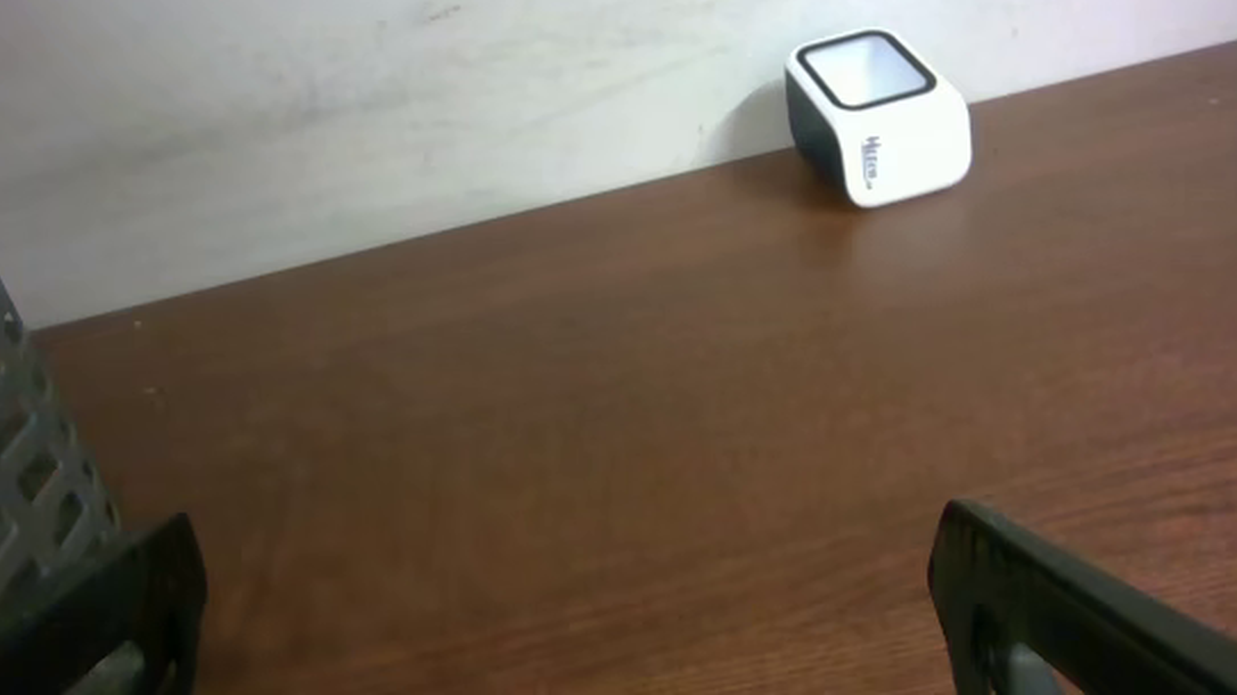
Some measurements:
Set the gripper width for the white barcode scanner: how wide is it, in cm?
11.6 centimeters

